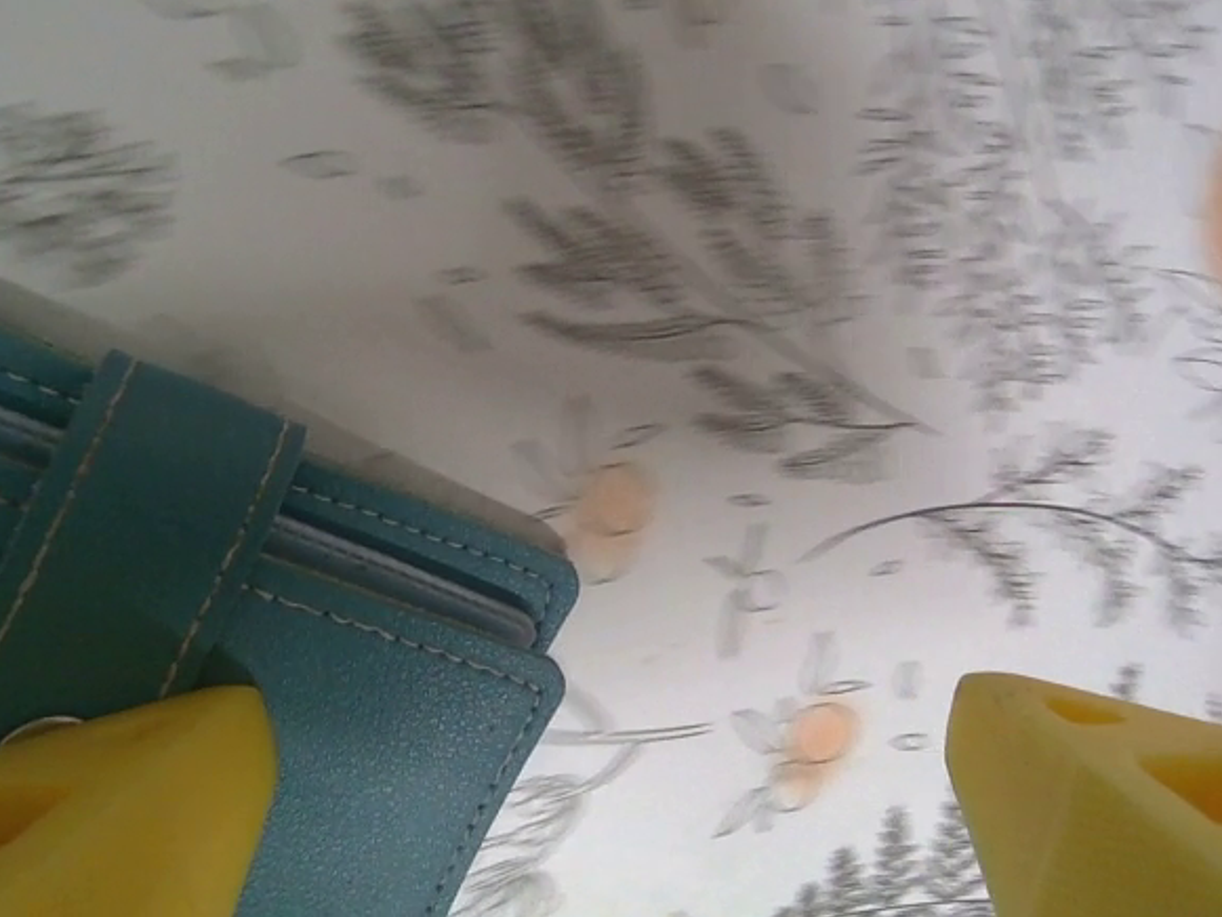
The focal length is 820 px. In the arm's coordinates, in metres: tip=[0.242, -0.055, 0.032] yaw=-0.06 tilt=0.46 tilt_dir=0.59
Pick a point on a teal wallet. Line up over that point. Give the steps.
Teal wallet: pixel (226, 562)
Where the gripper would land: (563, 660)
Error right in the image ≈ -0.038 m
Error up in the image ≈ 0.020 m
Image right, in the arm's axes = (cos(yaw), sin(yaw)) = (cos(-0.06), sin(-0.06)) = (0.998, -0.060)
Image up, in the arm's axes = (-sin(yaw), cos(yaw)) = (0.060, 0.998)
Move = error right * image right + error up * image up = -0.038 * (0.998, -0.060) + 0.020 * (0.060, 0.998) = (-0.037, 0.022) m
Goal = tip + move = (0.242, -0.055) + (-0.037, 0.022) = (0.205, -0.033) m
Length of the move = sqrt((-0.037)^2 + 0.022^2) = 0.043 m
Lined up before moving (within 0.02 m)? 0.043 >= 0.02, so no
